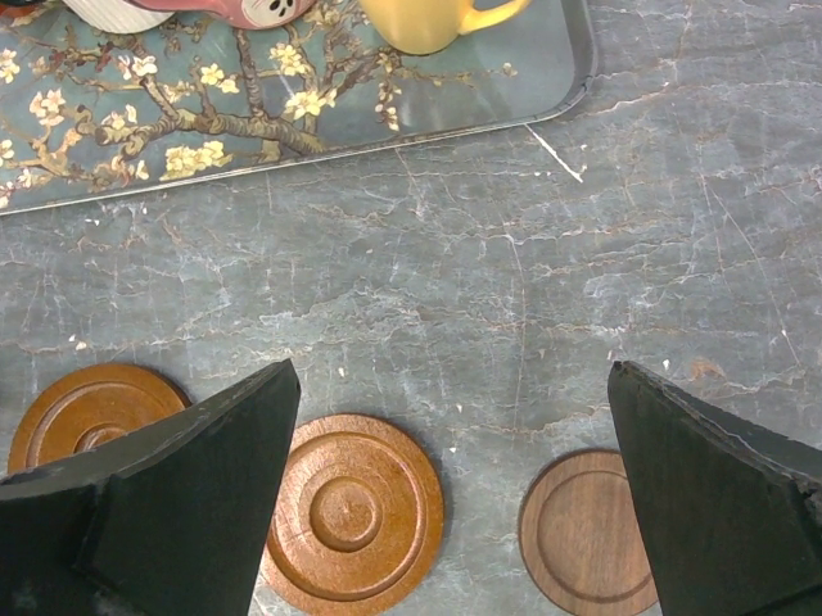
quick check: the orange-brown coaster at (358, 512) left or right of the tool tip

left

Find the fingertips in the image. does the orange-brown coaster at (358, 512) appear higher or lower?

lower

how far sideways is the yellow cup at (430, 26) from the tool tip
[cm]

1.4 centimeters left

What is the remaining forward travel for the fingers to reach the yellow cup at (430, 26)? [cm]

25.0 centimeters

